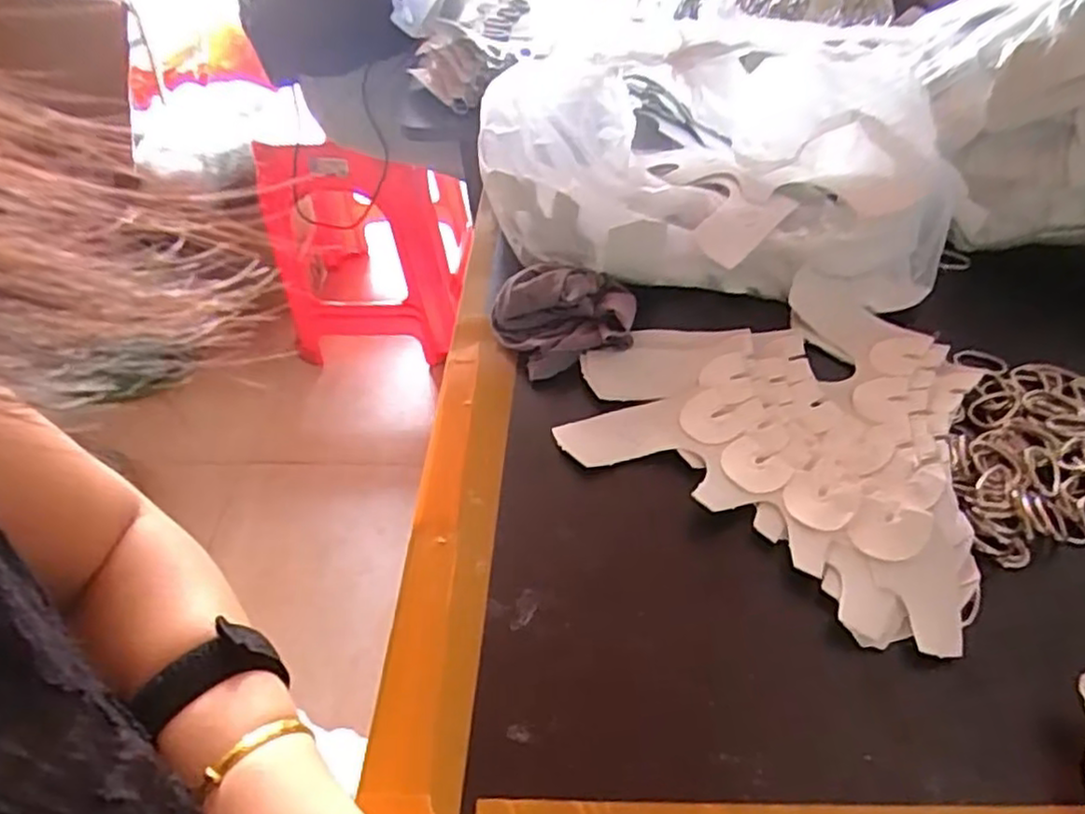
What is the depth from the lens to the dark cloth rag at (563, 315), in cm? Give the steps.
Opposite edges: (490, 320), (634, 320)
Real span across the line of sight ≈ 9.5 cm
Span in pixels = 634 − 490 = 144 px
Focal length ≈ 710 px
Depth = focal length × real span / span in pixels = 710 × 9.5 / 144 = 46.8 cm
